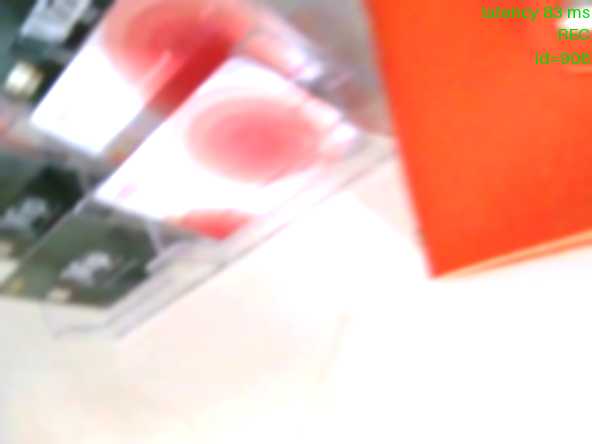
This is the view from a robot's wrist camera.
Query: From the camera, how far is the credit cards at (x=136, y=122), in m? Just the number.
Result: 0.207
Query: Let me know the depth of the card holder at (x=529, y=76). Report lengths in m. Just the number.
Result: 0.147
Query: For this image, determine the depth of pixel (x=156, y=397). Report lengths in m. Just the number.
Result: 0.294
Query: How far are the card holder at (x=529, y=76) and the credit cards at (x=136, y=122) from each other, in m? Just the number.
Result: 0.125
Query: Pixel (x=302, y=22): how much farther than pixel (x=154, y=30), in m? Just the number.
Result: 0.044
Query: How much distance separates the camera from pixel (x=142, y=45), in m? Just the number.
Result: 0.182
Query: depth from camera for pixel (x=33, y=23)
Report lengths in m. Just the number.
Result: 0.195
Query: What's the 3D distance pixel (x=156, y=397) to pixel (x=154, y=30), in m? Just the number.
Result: 0.182
